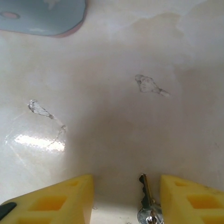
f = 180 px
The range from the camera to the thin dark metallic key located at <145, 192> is 94 mm.
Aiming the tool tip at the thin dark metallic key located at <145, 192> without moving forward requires 10 mm to the right and 5 mm down.
